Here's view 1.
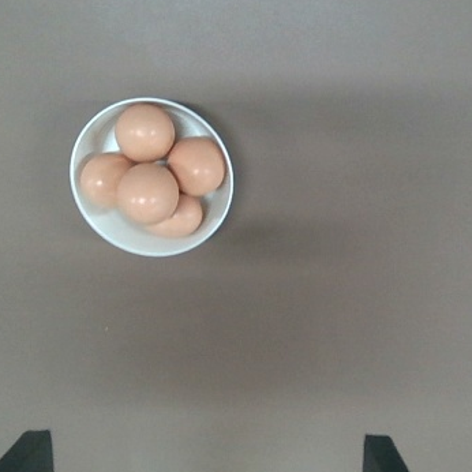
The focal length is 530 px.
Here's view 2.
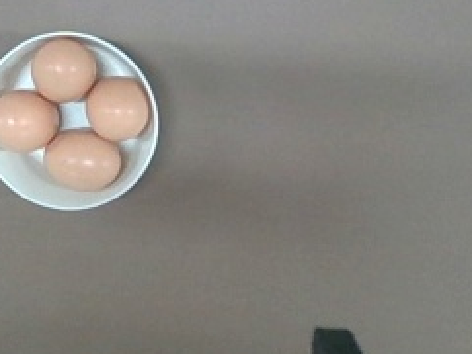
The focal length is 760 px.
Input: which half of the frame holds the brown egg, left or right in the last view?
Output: left
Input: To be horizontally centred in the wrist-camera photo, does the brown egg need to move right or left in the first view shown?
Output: right
